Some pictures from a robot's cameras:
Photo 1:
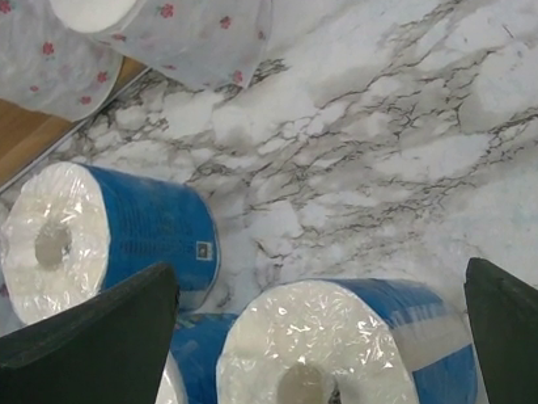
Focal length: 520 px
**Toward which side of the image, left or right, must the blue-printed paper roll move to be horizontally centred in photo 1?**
Right

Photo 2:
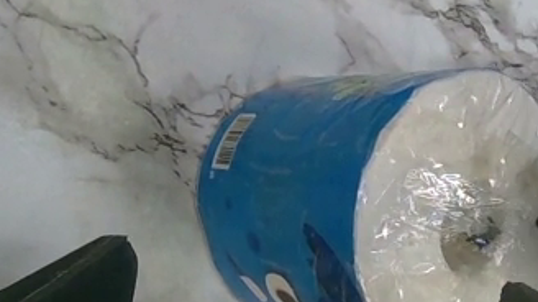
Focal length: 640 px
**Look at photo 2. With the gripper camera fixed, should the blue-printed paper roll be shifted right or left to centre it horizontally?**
Left

